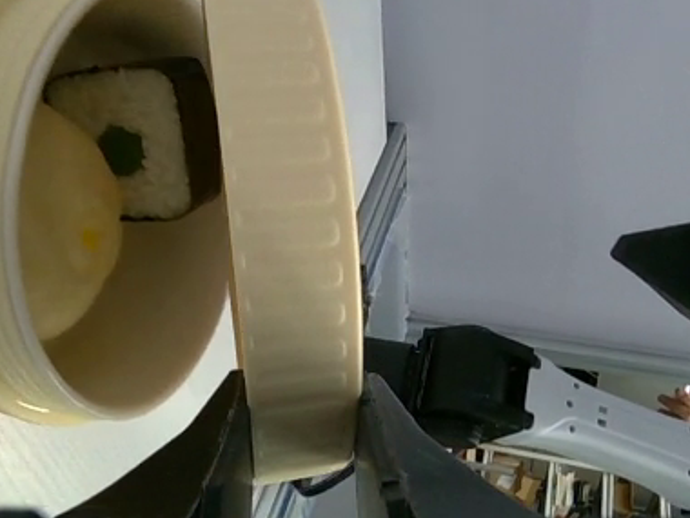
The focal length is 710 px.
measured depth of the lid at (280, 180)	11.6 centimetres
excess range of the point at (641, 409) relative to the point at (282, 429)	42.5 centimetres
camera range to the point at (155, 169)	19.2 centimetres
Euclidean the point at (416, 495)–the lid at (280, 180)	5.6 centimetres
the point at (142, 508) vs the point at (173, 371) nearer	The point at (142, 508)
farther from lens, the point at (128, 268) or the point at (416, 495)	The point at (128, 268)
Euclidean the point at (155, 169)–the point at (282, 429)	9.5 centimetres
